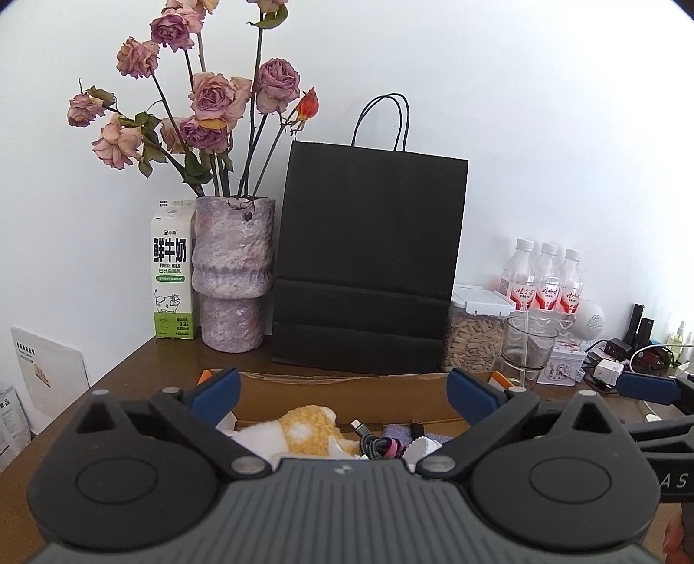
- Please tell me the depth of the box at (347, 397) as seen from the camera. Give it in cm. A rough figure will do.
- 33 cm, roughly.
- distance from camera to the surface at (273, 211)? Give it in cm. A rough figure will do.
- The camera is 48 cm from the surface at (273, 211).
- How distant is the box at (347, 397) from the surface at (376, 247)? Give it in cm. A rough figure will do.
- That's roughly 21 cm.
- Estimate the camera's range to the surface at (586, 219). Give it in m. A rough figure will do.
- Roughly 0.52 m from the viewpoint.
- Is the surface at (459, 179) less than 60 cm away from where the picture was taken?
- Yes.
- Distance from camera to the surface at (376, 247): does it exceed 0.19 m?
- Yes.
